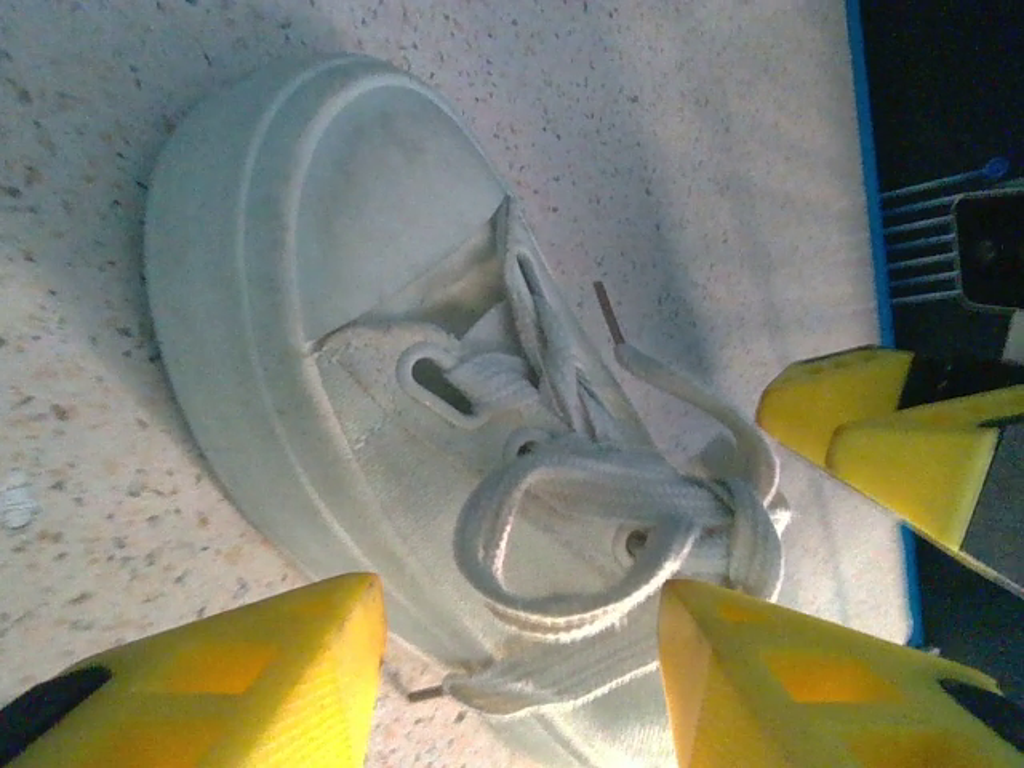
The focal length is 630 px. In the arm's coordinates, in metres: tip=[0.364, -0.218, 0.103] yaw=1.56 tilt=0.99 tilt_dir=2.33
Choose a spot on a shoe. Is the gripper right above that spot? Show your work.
Shoe: pixel (400, 400)
Where the gripper would land: (256, 556)
Error right in the picture ≈ 0.008 m
Error up in the picture ≈ 0.035 m
Picture right, in the arm's axes = (cos(yaw), sin(yaw)) = (cos(1.56), sin(1.56)) = (0.011, 1.000)
Picture up, in the arm's axes = (-sin(yaw), cos(yaw)) = (-1.000, 0.011)
Move = error right * picture right + error up * picture up = 0.008 * (0.011, 1.000) + 0.035 * (-1.000, 0.011) = (-0.035, 0.008) m
New position = tip + move = (0.364, -0.218) + (-0.035, 0.008) = (0.329, -0.210) m
Distance to move = sqrt((-0.035)^2 + 0.008^2) = 0.036 m
Lined up (within 0.02 m)? 0.036 >= 0.02, so no
